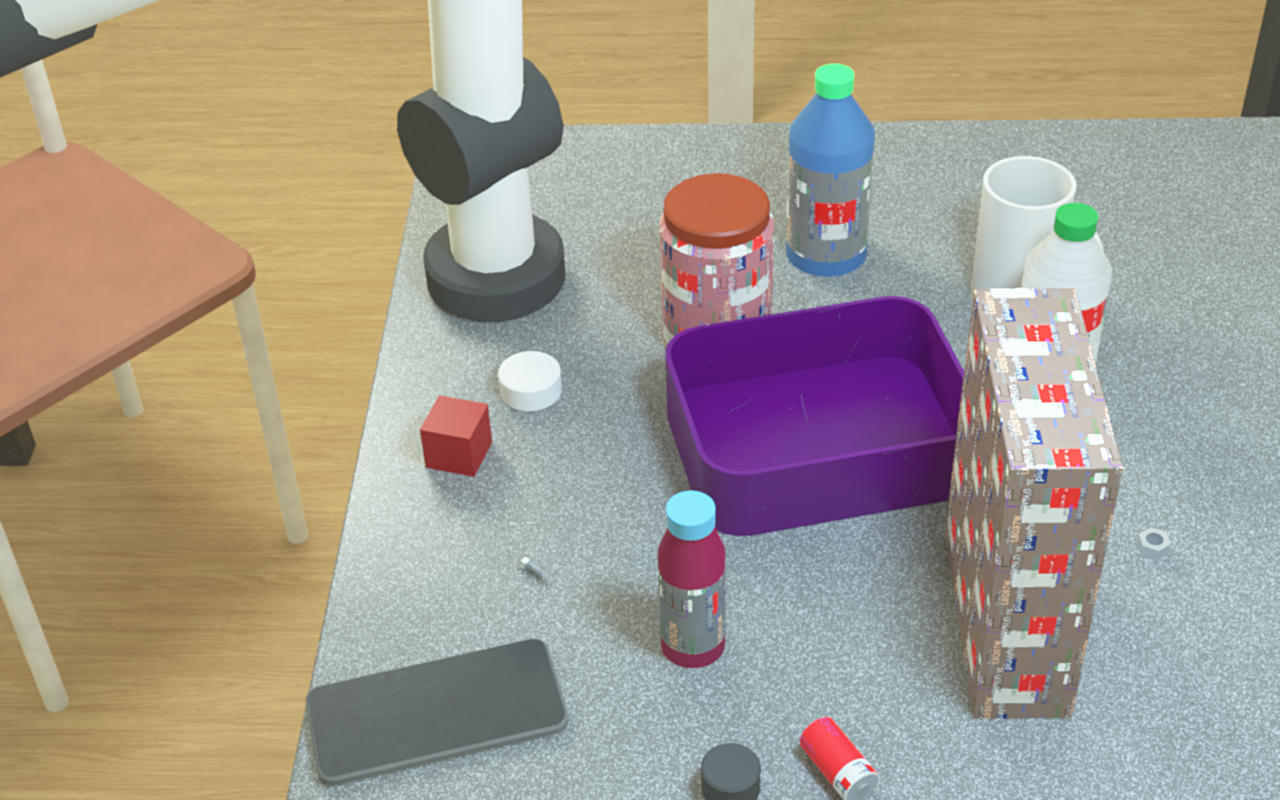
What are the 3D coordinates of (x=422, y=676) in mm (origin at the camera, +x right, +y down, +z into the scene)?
(-142, 181, 1181)

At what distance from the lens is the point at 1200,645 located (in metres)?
1.191

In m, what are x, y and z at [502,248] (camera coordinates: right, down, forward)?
(-0.110, -0.121, 1.440)

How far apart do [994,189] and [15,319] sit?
1.185 metres

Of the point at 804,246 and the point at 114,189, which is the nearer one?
the point at 804,246

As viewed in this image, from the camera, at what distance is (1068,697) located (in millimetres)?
1135

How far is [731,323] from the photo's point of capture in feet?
4.451

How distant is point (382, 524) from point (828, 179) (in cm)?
44.5

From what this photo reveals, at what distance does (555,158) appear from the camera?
64.31 inches

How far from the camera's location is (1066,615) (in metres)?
1.083

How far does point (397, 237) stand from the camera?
2.929 m

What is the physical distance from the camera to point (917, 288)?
4.850ft

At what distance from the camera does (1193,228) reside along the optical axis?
1527 mm

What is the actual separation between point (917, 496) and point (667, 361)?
20.6 cm

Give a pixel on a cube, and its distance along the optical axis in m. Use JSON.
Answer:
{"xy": [456, 436], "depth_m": 1.306}

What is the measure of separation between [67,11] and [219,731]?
114.3 centimetres

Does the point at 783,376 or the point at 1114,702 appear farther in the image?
the point at 783,376

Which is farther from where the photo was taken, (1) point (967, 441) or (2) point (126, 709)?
(2) point (126, 709)
